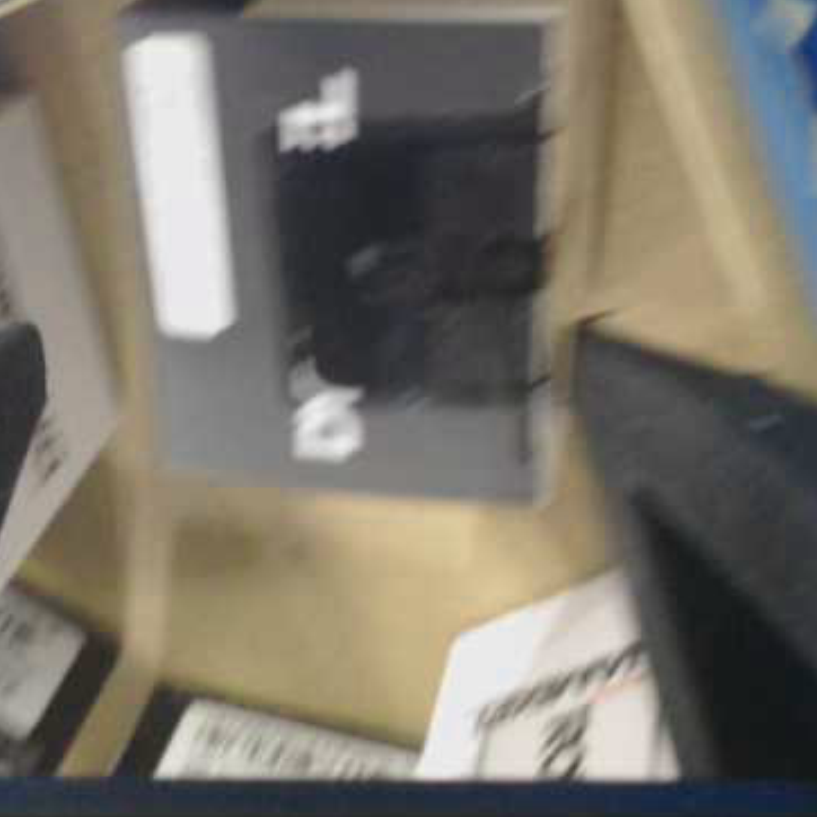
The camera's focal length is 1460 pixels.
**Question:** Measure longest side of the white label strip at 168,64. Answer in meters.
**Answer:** Approximately 0.037 metres

